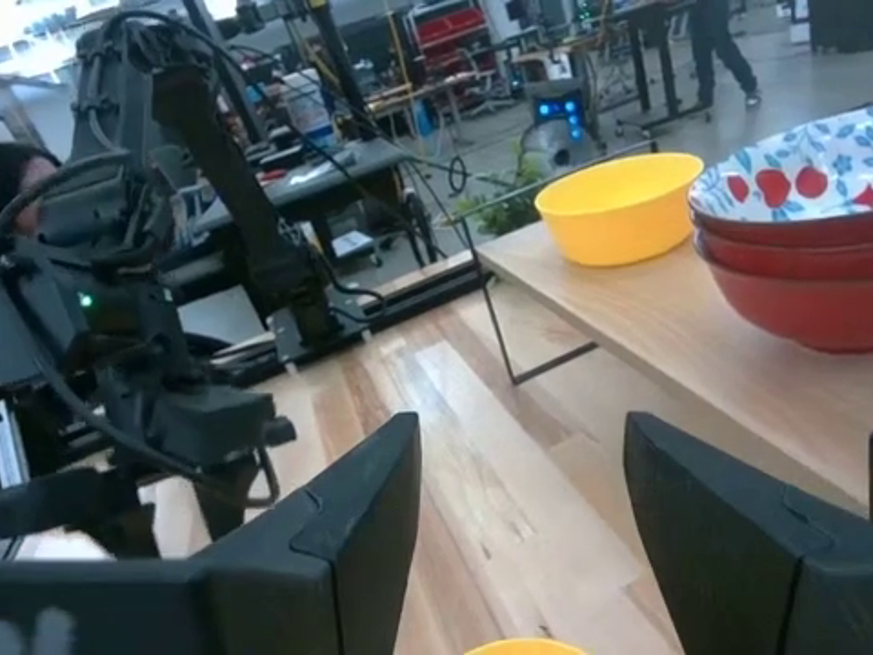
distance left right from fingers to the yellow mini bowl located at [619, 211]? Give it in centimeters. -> 8.8 cm to the right
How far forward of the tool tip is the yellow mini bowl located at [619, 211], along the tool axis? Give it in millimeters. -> 290 mm
